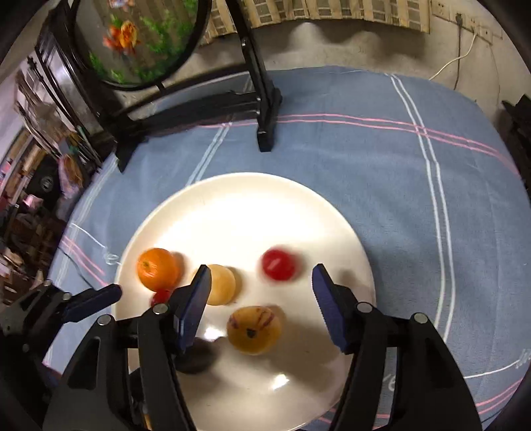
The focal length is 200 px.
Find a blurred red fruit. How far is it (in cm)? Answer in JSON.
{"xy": [278, 264], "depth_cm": 15.6}
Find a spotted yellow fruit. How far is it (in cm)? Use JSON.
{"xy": [254, 330], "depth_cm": 12.8}
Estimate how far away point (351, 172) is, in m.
0.20
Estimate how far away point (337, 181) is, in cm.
20.6
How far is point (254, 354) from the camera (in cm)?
12.8
